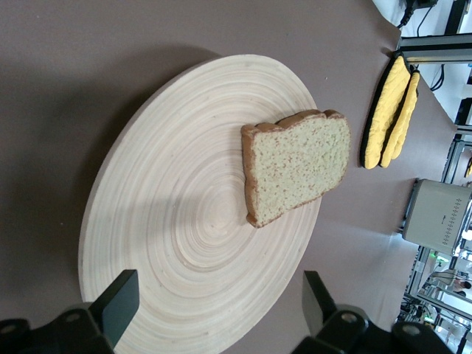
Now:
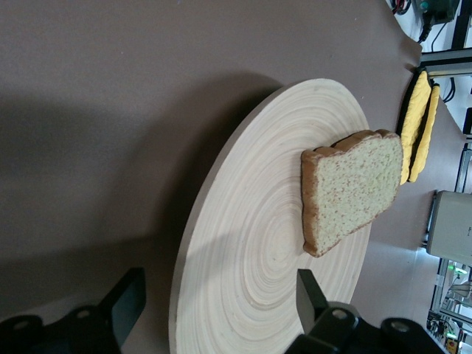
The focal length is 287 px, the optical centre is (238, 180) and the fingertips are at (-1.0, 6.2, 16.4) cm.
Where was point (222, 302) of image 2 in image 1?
[148, 258]
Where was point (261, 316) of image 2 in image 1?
[196, 277]
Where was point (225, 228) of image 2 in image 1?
[149, 191]
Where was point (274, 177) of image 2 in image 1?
[209, 148]
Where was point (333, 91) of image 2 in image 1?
[270, 68]
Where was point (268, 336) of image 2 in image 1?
[204, 296]
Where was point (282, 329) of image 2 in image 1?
[220, 291]
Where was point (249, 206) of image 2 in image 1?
[180, 172]
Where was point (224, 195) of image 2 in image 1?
[141, 159]
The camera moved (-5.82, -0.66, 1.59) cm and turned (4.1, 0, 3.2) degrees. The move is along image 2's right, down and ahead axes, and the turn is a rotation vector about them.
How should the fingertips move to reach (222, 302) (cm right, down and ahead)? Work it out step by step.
Match in image 1: (148, 258)
Lens distortion: small
With the camera's turn undone = (148, 258) rotated by (-4.1, 0, -3.2) degrees = (151, 286)
Shift in x = 151 - 222 = -71 px
Pixels from centre = 151 - 238 = -87 px
Depth = (focal length * move right - pixels from centre * move ahead) / shift = (287 * (-5.82) - (-87) * 1.59) / (-71) = (-1670.34 - (-138.33)) / (-71) = -1532.01 / (-71) = 21.6 cm
Right of the camera = (x - centre x) * depth / focal length = (222 - 238) * 21.6 / 287 = -1.2 cm
Down from the camera = (y - centre y) * depth / focal length = (302 - 180) * 21.6 / 287 = 9.2 cm
Offset = (right, down, depth) - fingertips = (-1.2, 9.2, 21.6) - (-1.0, 6.2, 16.4) = (-0.2, 3.0, 5.2) cm
Between the fingers? no
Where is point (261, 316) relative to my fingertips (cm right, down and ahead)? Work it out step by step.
Match in image 1: (196, 277)
Lens distortion: small
With the camera's turn undone = (196, 277) rotated by (-4.1, 0, -3.2) degrees = (201, 303)
Shift in x = 201 - 261 = -60 px
Pixels from centre = 201 - 238 = -37 px
Depth = (focal length * move right - pixels from centre * move ahead) / shift = (287 * (-5.82) - (-37) * 1.59) / (-60) = (-1670.34 - (-58.83)) / (-60) = -1611.51 / (-60) = 26.9 cm
Right of the camera: about 2.2 cm
Down from the camera: about 12.9 cm
Offset = (right, down, depth) - fingertips = (2.2, 12.9, 26.9) - (-1.0, 6.2, 16.4) = (3.2, 6.7, 10.5) cm
Between the fingers? no
